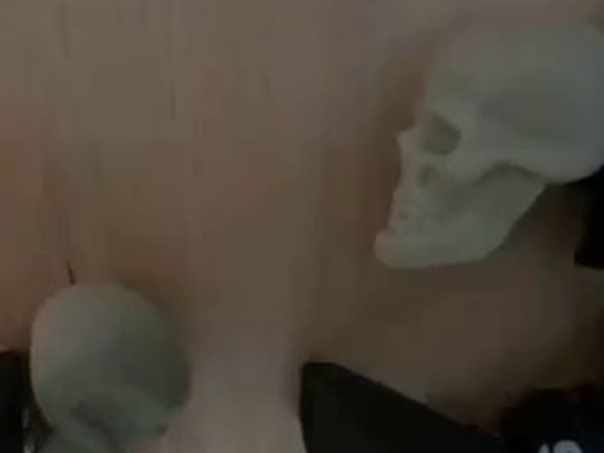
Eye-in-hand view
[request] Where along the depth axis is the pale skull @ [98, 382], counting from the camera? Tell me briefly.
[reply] Its depth is about 9.1 centimeters.
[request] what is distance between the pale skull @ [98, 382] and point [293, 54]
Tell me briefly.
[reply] approx 4.8 centimeters
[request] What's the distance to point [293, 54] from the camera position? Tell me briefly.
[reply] Roughly 9.7 centimeters.
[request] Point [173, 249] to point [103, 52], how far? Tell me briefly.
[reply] It comes to 2.7 centimeters.
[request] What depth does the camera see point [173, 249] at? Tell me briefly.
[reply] Looks like 9.9 centimeters.
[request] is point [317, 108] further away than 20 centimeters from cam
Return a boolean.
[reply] false
